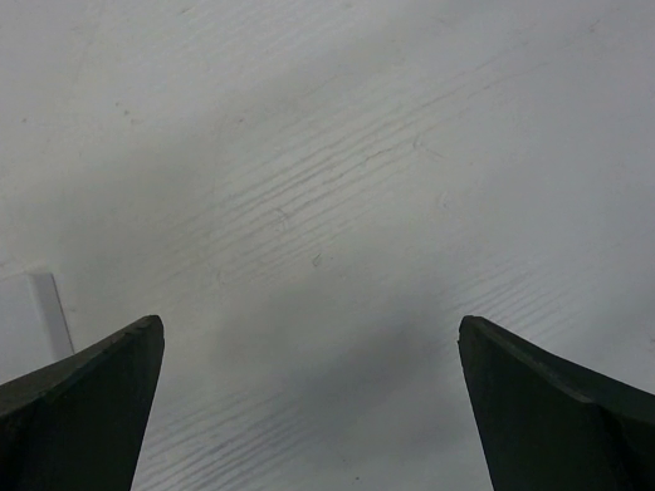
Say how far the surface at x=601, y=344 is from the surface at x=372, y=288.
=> 8.8 cm
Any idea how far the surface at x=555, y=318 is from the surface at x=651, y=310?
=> 3.6 cm
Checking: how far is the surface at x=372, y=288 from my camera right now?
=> 18.7 cm
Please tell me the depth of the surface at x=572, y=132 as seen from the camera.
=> 18.5 cm
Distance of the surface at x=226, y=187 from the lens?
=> 19.1 cm
